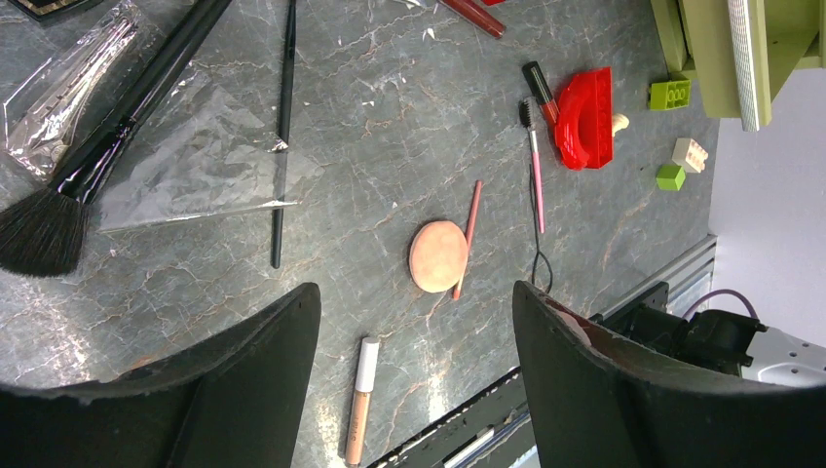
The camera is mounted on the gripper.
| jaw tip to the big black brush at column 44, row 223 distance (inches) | 6.7 |
